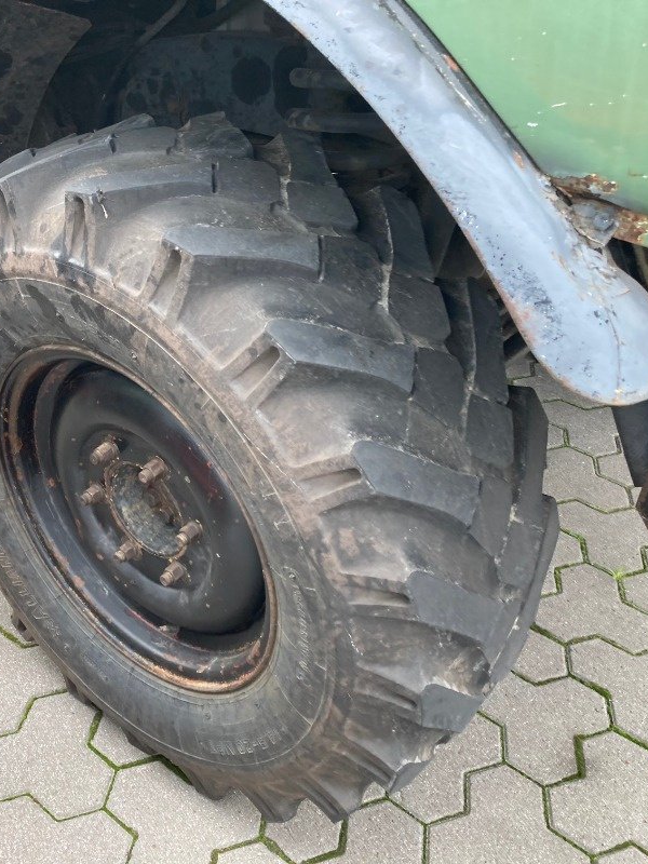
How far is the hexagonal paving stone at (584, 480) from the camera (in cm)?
283.4
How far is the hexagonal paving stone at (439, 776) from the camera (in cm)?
202.0
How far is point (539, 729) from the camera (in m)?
2.139
